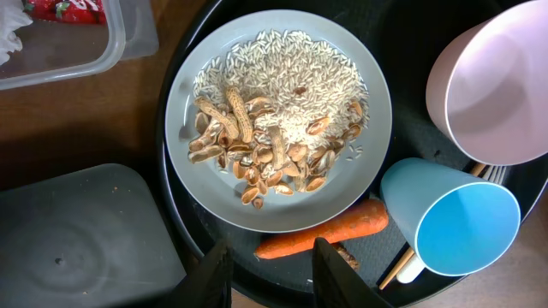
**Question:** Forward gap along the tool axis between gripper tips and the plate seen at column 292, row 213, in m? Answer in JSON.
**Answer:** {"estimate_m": 0.143}

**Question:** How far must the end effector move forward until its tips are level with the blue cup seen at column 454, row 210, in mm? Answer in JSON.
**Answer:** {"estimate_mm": 123}

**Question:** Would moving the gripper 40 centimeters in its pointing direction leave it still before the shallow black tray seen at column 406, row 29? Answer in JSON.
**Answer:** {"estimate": false}

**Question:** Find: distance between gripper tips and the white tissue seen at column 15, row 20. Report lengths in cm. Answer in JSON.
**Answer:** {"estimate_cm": 24.5}

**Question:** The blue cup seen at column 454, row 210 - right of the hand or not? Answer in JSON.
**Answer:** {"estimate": true}

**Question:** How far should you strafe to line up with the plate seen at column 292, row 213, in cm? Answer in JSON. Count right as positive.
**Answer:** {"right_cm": 1.8}

